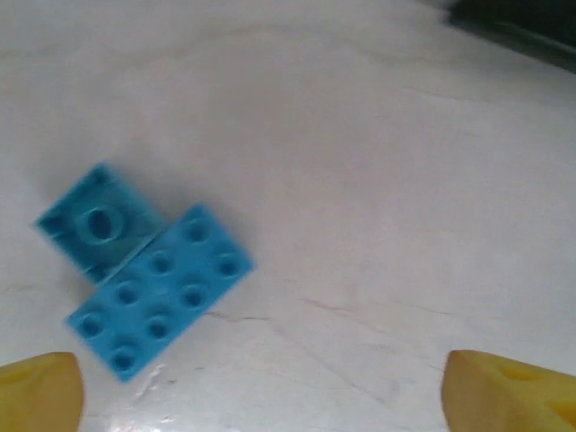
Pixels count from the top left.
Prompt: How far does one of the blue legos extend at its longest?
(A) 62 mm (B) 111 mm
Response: (A)

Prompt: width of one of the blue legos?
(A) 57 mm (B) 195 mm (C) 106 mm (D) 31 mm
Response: (D)

